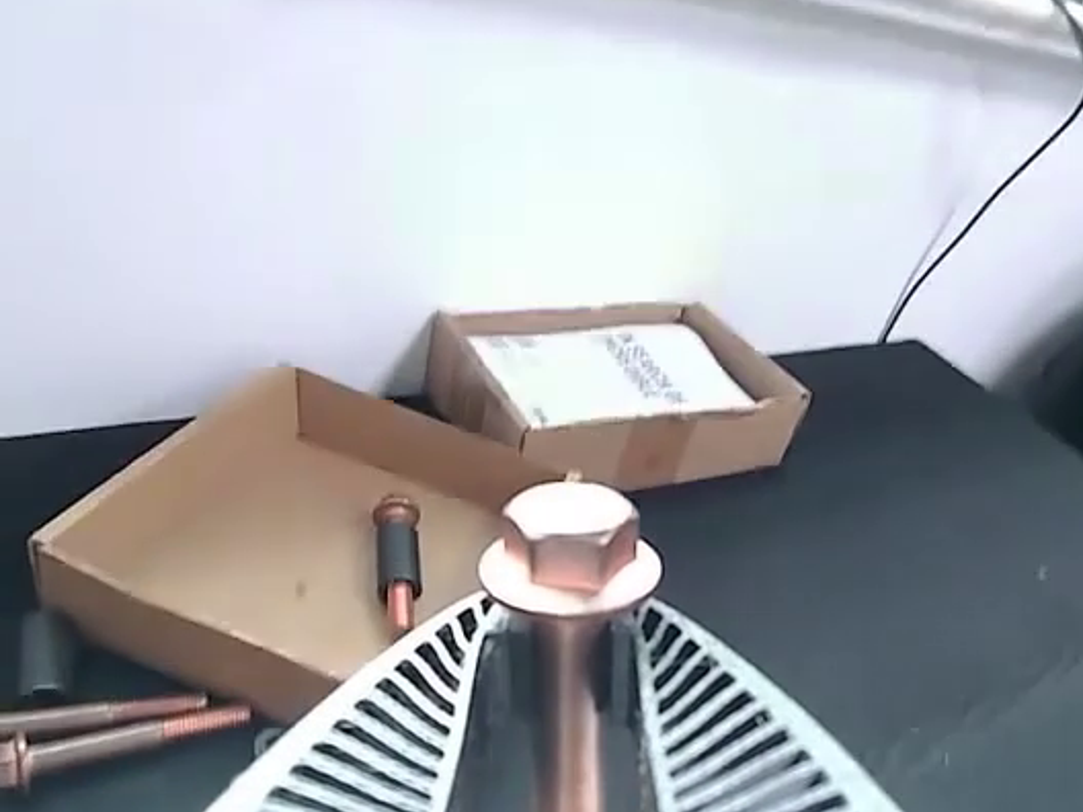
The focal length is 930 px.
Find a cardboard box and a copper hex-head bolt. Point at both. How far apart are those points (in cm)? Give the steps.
Cardboard box: pixel (216, 562), depth ≈ 38.6 cm
Copper hex-head bolt: pixel (571, 566), depth ≈ 11.8 cm
Gap across the image ≈ 16.9 cm
Depth gap = 38.6 - 11.8 = 26.8 cm
Total distance = sqrt(gap across the image^2 + depth gap^2) = sqrt(16.9^2 + 26.8^2) = 31.7 cm
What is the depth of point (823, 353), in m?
0.799
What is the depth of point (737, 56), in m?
0.544
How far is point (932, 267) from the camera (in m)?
0.783
